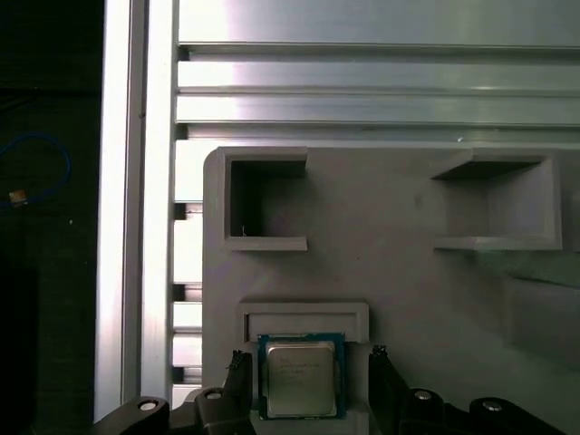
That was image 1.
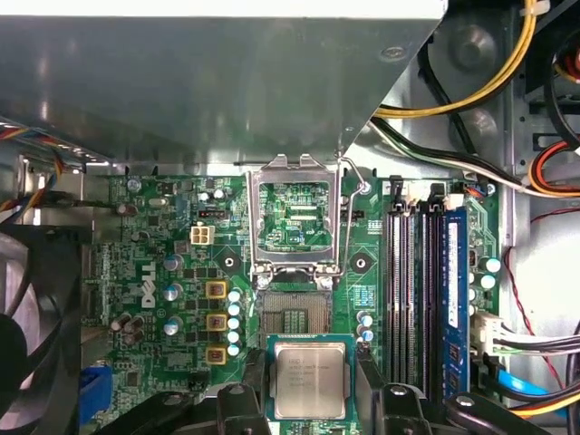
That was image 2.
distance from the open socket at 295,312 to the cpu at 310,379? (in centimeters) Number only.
5.7
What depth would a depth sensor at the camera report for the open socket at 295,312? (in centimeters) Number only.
20.4
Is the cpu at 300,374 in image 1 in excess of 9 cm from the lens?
yes
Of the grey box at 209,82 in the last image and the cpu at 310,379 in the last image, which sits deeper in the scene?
cpu
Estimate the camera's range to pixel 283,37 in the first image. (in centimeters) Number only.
17.9
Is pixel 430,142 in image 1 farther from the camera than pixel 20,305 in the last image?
yes
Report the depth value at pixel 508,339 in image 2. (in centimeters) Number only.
17.5
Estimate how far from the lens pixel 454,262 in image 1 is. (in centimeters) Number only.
16.8
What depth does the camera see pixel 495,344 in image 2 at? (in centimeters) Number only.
18.1
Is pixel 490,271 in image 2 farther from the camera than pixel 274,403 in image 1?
yes
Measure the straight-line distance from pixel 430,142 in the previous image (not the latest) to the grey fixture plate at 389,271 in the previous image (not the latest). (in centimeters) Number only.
6.9
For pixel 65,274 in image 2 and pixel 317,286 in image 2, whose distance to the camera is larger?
pixel 317,286 in image 2
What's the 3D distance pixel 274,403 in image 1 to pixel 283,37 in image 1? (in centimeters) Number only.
17.3
